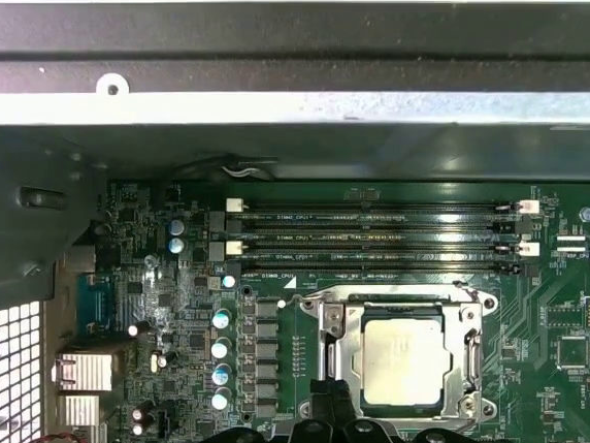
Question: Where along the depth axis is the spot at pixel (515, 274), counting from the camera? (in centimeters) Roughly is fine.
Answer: Approximately 20 cm.

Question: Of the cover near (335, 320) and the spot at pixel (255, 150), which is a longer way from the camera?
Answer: It would be the cover near (335, 320).

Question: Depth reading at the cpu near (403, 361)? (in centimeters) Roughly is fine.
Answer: 20 cm from the camera.

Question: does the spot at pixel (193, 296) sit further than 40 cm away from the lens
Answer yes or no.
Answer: no

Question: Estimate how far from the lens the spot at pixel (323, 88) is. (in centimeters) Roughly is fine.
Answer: The camera is 6 cm from the spot at pixel (323, 88).

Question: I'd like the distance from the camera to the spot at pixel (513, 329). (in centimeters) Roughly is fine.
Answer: 21 cm or so.

